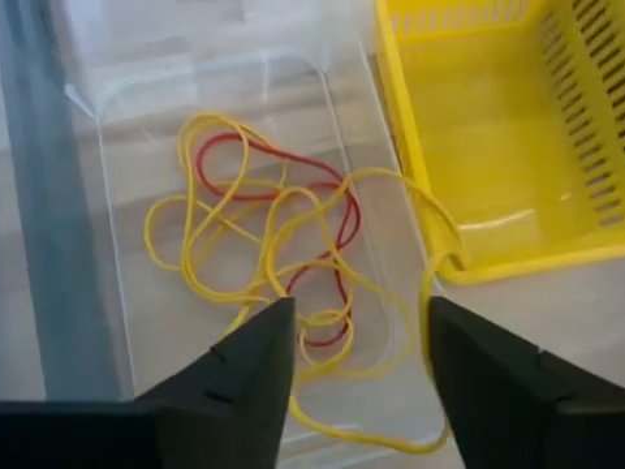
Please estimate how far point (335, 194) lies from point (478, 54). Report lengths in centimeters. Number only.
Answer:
11.2
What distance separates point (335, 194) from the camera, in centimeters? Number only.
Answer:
20.8
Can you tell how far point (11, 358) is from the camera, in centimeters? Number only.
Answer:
18.3
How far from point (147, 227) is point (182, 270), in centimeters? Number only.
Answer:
2.7
